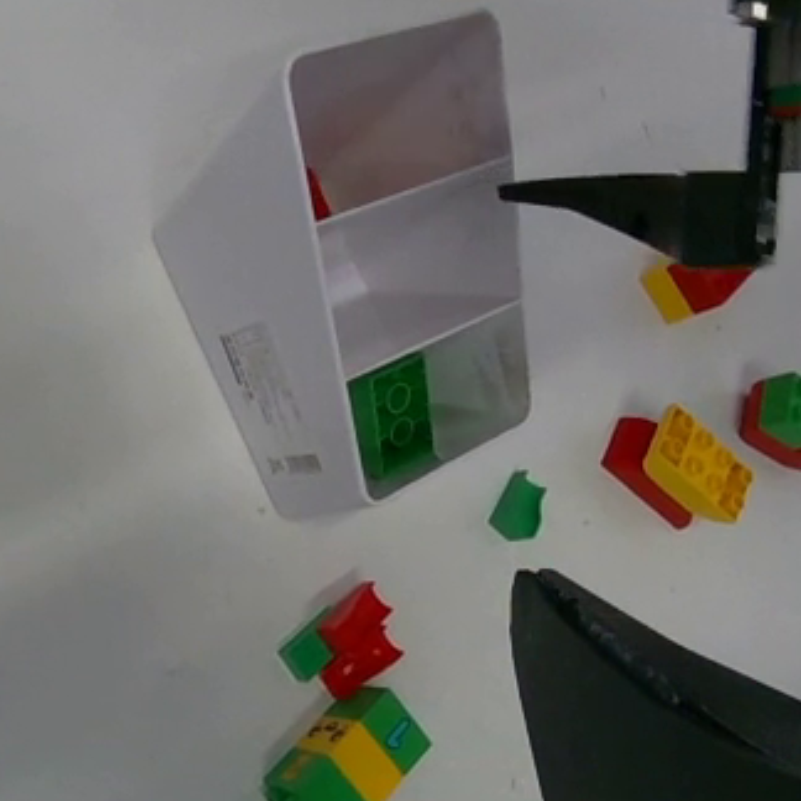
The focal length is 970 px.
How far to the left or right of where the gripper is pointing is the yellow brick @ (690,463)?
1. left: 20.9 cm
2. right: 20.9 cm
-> 2
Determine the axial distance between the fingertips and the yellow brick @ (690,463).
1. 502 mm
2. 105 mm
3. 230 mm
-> 3
